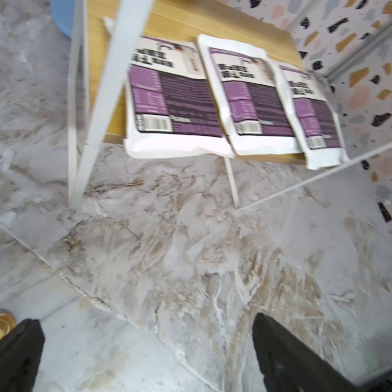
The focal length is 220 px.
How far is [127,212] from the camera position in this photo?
0.30 m

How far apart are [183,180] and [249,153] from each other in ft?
0.57

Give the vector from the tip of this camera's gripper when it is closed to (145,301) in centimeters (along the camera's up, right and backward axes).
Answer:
(-7.7, -4.6, -18.8)

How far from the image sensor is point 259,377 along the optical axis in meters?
0.34

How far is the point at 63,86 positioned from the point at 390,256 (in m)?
0.80

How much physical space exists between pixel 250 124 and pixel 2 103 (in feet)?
1.04

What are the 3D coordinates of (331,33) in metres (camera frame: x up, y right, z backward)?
(0.420, 0.357, -0.726)

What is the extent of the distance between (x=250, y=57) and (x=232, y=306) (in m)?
0.31

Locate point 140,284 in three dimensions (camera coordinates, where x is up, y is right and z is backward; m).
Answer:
(-0.111, -0.076, -0.282)

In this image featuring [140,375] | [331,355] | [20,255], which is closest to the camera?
[20,255]

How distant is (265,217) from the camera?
45.5 cm

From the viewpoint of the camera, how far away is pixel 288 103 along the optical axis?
0.26 m

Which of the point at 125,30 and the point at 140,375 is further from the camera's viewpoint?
the point at 140,375

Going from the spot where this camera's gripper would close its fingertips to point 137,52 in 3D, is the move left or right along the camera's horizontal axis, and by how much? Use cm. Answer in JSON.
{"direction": "left", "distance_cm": 2.7}

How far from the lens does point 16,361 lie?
62 mm

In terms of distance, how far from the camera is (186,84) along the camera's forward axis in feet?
0.64

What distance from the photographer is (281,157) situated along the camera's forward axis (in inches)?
9.99

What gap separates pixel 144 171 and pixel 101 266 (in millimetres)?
150

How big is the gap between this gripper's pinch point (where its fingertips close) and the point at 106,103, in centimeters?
11.4

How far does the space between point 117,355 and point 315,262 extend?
406mm

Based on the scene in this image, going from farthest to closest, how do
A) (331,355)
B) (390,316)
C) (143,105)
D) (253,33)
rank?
1. (390,316)
2. (331,355)
3. (253,33)
4. (143,105)

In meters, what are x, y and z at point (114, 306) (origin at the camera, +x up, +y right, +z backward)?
(-0.130, -0.102, -0.256)

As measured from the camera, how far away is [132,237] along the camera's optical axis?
0.974ft

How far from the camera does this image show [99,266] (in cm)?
26.0

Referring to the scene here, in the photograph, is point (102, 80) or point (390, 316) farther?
point (390, 316)

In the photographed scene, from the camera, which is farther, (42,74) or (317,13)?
(317,13)

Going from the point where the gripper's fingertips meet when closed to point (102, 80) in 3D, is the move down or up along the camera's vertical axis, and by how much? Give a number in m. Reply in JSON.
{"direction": "up", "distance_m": 0.110}
